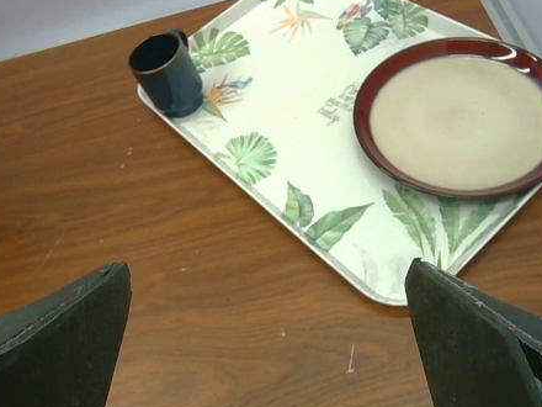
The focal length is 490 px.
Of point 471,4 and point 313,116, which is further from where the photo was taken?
point 471,4

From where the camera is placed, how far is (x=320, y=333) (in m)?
0.404

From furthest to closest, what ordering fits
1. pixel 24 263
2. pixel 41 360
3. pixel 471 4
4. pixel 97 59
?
pixel 97 59 > pixel 471 4 > pixel 24 263 > pixel 41 360

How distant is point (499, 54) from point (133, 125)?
1.372ft

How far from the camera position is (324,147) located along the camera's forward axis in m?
0.501

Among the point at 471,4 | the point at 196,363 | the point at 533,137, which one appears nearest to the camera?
the point at 196,363

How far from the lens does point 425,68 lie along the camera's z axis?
0.512m

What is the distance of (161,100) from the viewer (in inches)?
21.46

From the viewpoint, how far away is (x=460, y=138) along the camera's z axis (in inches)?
18.12

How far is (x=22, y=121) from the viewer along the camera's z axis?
64.9 cm

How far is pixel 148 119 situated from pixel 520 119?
41.0 centimetres

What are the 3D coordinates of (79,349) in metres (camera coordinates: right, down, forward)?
(-0.045, 0.034, 0.112)

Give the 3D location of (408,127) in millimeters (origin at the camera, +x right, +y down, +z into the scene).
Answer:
(135, -74, 477)

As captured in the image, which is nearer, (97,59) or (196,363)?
(196,363)

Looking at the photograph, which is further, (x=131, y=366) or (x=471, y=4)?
(x=471, y=4)

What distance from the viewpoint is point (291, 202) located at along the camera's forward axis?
0.475m

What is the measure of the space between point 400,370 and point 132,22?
2.077 ft

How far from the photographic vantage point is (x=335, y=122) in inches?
20.28

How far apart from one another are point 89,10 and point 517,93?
59.7 centimetres

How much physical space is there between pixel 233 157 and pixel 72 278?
0.208 metres

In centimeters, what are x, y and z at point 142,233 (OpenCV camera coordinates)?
(-13.4, 3.1, 50.3)

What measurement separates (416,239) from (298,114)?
0.640 feet

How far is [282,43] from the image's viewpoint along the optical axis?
23.79 inches
